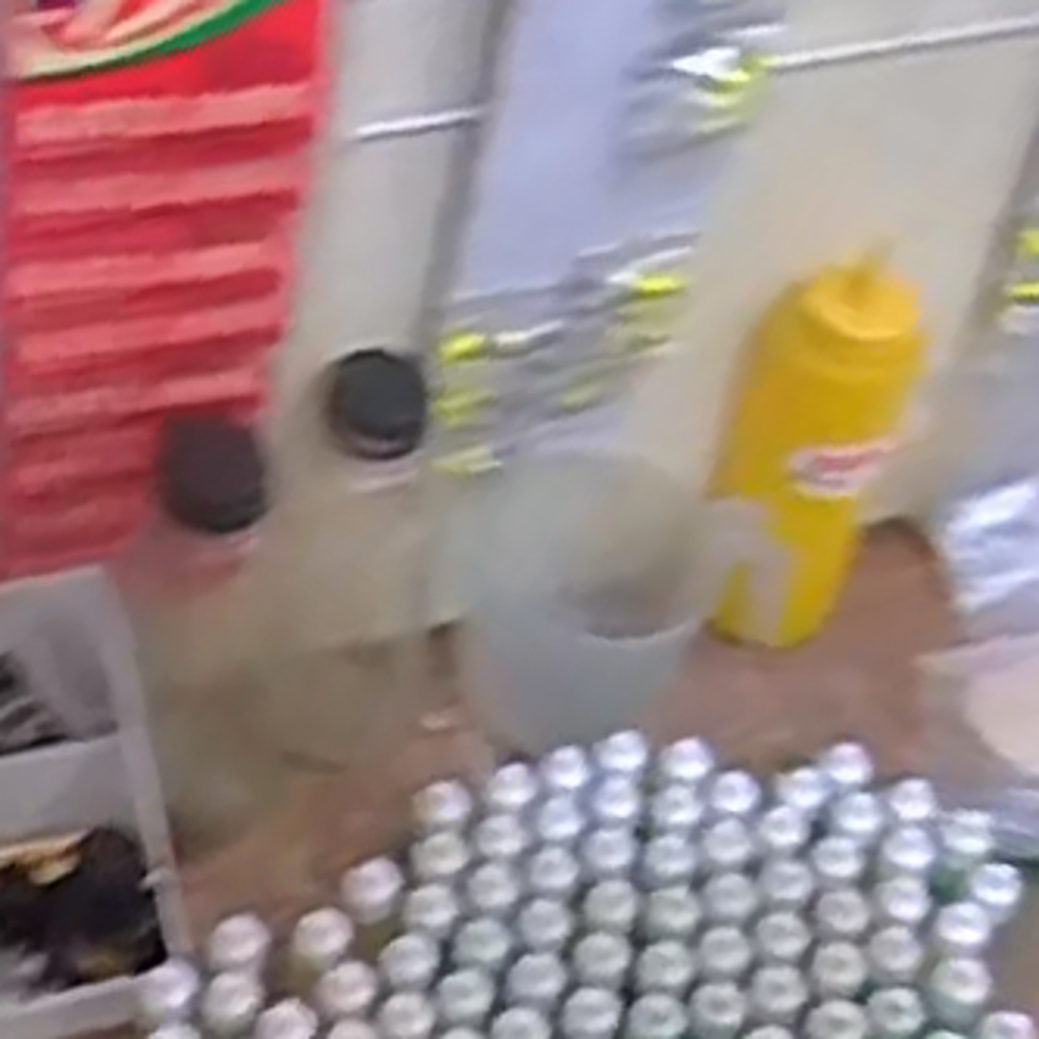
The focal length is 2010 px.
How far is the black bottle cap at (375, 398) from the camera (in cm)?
73.5
